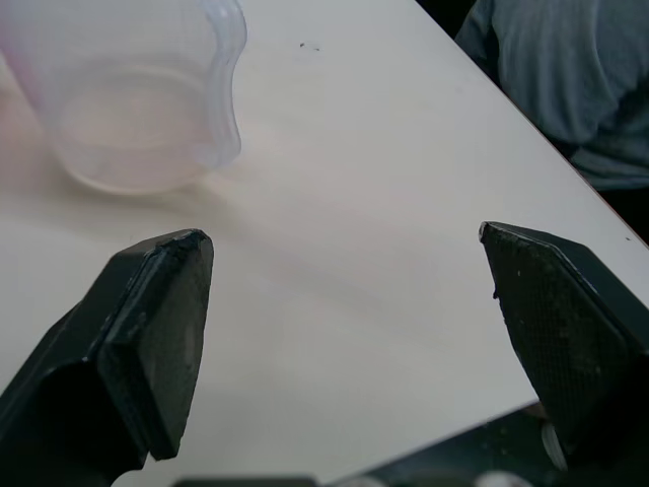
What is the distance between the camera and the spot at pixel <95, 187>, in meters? It's 0.177 meters away.
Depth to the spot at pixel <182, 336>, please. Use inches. Roughly 2.9 inches from the viewpoint.
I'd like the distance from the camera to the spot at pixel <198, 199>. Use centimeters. 18.2 centimeters.
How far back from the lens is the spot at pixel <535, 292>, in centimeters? 7.5 centimeters from the camera.
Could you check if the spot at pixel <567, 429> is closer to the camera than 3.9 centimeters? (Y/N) N
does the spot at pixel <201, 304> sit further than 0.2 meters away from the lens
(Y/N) N
